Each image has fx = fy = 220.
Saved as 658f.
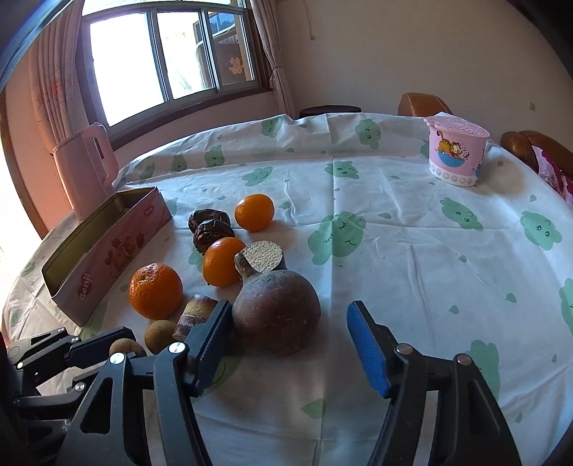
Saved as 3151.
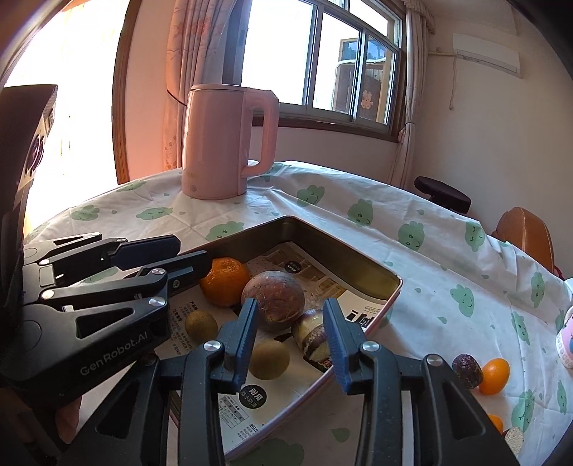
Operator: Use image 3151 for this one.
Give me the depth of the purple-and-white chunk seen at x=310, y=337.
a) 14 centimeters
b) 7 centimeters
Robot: a) 14 centimeters
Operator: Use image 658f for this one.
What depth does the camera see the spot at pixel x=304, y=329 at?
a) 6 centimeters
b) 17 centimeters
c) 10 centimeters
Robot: c) 10 centimeters
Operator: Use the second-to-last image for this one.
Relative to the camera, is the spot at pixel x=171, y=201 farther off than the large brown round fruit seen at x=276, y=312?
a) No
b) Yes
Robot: b) Yes
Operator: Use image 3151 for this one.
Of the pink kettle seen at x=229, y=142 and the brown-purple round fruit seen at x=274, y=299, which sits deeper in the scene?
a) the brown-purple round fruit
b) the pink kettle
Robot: b) the pink kettle
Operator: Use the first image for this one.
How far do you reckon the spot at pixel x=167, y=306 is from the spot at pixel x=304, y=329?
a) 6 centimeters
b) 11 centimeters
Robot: b) 11 centimeters
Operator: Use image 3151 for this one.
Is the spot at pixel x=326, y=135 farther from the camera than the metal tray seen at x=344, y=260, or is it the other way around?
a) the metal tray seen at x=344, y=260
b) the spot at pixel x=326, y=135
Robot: b) the spot at pixel x=326, y=135
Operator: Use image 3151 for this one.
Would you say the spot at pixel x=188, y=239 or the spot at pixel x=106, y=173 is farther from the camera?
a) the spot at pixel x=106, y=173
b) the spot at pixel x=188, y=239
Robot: a) the spot at pixel x=106, y=173
